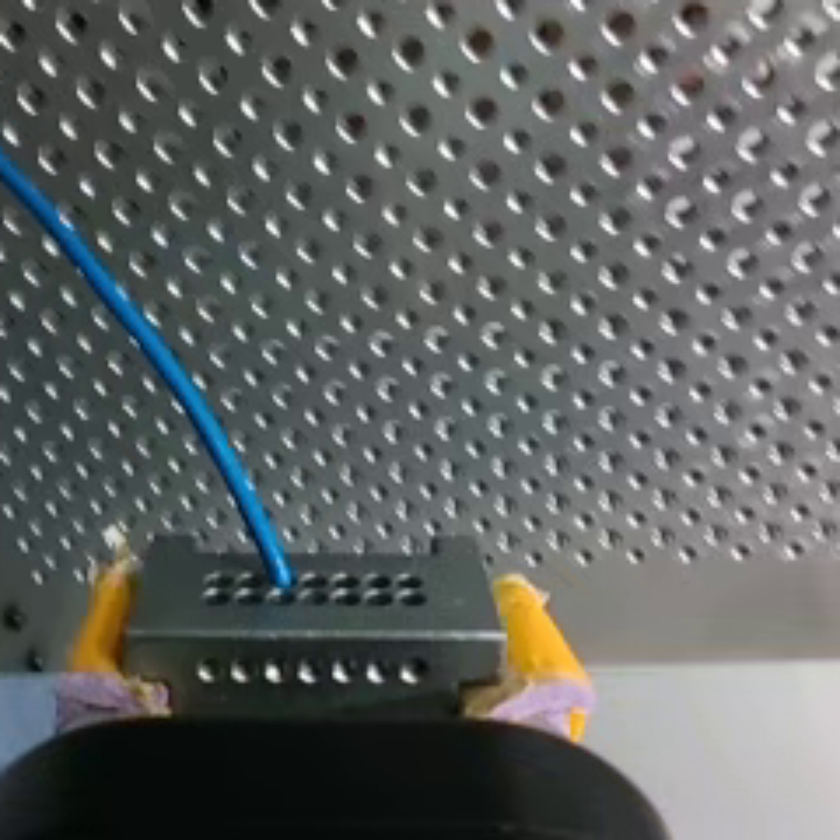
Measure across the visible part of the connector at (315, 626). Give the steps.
Real size ≈ 4.2 cm
Edge pixels: (128, 624), (499, 629)
Apparent size = √((499 − 128)² + (629 − 624)²) = 371 px
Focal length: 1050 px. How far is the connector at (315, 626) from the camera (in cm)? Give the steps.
Distance = focal length × real size / apparent size = 1050 × 4.2 / 371 = 11.9 cm
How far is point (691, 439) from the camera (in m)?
0.393
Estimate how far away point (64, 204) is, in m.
0.360
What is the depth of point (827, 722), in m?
0.488
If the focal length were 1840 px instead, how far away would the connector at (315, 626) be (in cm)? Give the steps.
Distance = focal length × real size / apparent size = 1840 × 4.2 / 371 = 20.8 cm
